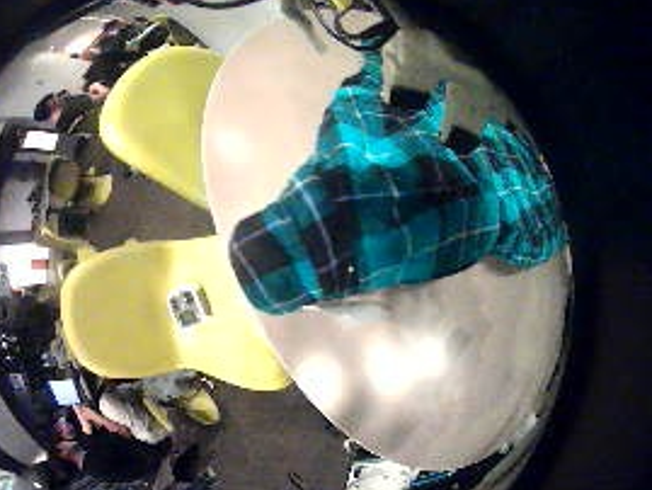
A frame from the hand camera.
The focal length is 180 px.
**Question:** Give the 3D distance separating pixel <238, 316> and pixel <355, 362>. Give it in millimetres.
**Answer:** 443 millimetres

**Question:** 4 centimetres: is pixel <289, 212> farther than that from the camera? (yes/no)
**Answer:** yes

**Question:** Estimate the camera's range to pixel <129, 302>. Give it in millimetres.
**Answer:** 315 millimetres

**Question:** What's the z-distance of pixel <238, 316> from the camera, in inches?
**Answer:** 18.3 inches

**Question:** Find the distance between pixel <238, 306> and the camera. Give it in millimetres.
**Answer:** 468 millimetres

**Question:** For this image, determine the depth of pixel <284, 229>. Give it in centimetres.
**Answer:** 8.6 centimetres

